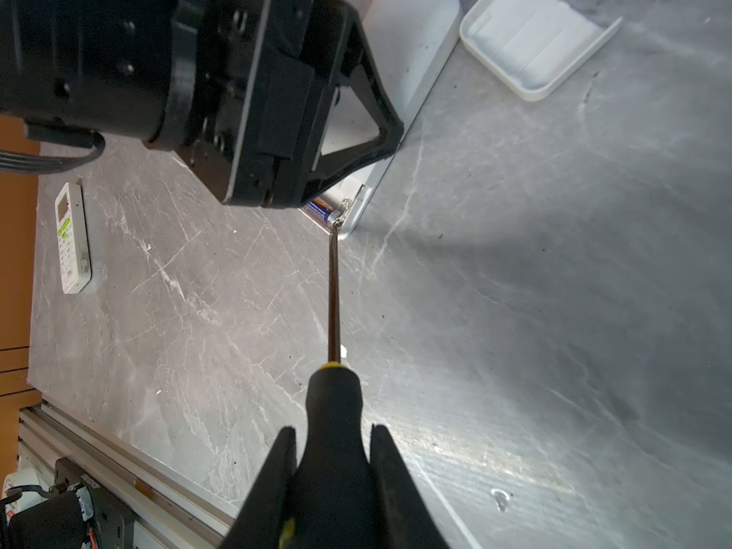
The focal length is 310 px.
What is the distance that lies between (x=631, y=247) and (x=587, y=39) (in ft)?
0.281

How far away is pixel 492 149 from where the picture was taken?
15.7 cm

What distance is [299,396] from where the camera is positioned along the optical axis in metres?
0.207

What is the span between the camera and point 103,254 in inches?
13.91

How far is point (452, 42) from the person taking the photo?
164 mm

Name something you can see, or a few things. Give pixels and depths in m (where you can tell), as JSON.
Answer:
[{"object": "screwdriver", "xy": [334, 395]}, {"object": "bluish battery", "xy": [321, 211], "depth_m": 0.199}]

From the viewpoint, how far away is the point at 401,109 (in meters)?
0.169

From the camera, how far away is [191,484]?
261mm

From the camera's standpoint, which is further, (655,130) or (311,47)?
(655,130)

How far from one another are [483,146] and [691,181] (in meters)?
0.075

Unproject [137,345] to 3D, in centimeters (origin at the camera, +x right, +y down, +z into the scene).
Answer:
(-24.7, 7.1, 30.8)

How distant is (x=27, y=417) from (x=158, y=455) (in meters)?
0.430

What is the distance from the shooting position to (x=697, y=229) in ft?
0.415

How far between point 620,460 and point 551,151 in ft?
0.399

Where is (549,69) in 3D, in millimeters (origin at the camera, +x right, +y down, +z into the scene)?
(82, -87, 148)

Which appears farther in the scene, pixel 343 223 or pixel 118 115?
pixel 343 223

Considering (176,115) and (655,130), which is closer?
(176,115)

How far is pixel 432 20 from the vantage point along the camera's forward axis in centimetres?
16.1
